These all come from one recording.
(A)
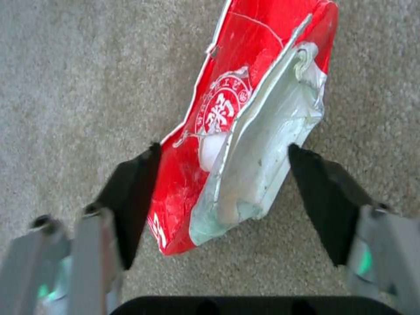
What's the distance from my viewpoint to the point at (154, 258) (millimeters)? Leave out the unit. 184
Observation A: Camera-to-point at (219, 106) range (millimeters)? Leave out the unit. 130
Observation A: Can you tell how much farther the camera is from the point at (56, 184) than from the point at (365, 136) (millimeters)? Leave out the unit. 88
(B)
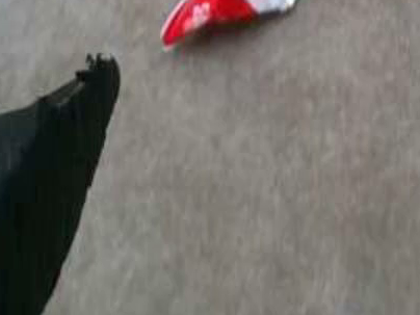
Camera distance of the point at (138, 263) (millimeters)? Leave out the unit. 347
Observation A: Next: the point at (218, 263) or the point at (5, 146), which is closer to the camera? point at (218, 263)
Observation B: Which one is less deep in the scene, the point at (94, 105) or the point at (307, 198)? point at (94, 105)
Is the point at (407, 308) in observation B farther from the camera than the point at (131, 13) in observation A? Yes
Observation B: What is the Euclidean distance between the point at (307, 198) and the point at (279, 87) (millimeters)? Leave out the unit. 75
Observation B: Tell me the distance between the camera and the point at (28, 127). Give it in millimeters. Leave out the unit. 96
